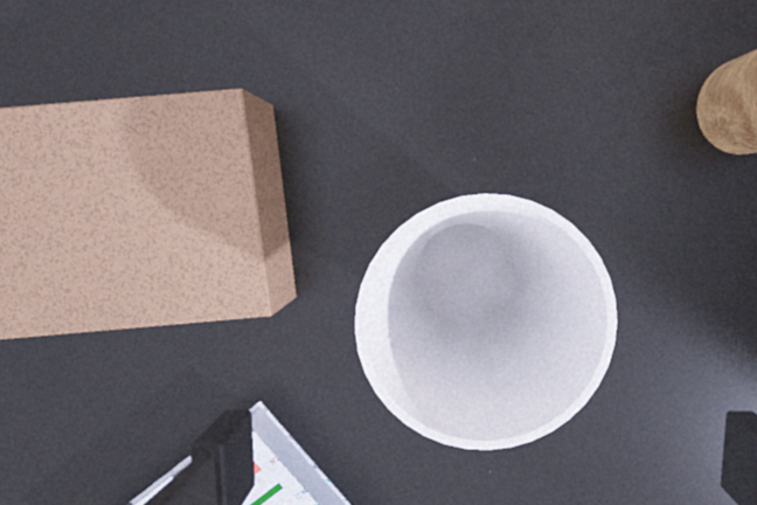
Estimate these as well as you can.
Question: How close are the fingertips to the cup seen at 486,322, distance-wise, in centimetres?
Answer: roughly 14.7 cm

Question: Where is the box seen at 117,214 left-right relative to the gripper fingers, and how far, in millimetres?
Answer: My estimate is 155 mm left.

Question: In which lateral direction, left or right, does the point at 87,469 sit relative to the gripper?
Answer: The point at 87,469? left.

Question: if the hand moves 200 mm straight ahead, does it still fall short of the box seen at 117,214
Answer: no

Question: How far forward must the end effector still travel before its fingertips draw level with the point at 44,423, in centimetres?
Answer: 14.9 cm ahead.

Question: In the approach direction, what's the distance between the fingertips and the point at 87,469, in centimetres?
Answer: About 14.9 cm.

